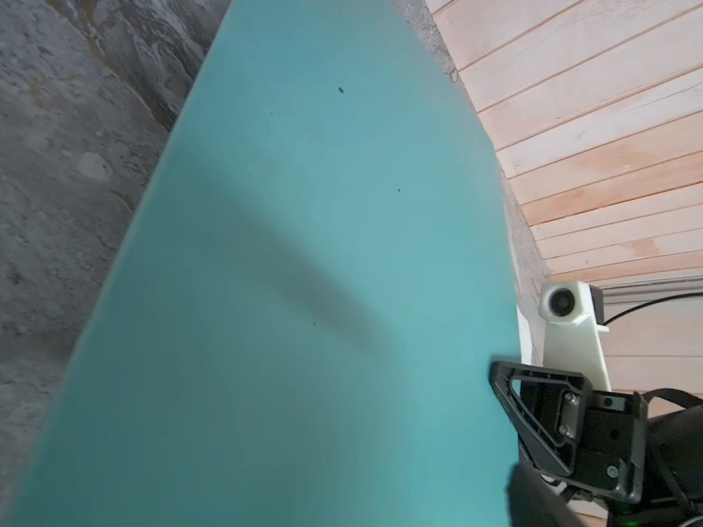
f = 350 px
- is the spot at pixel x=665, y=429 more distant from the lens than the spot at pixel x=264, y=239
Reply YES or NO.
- YES
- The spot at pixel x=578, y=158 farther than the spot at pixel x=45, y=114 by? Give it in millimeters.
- The offset in depth of the spot at pixel x=578, y=158 relative to the spot at pixel x=45, y=114 is 409 millimetres.
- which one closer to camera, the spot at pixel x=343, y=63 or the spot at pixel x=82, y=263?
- The nearer to the camera, of the spot at pixel x=343, y=63 and the spot at pixel x=82, y=263, is the spot at pixel x=82, y=263.
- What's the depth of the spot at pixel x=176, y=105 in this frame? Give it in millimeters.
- In camera coordinates, the spot at pixel x=176, y=105 has a depth of 175 millimetres.
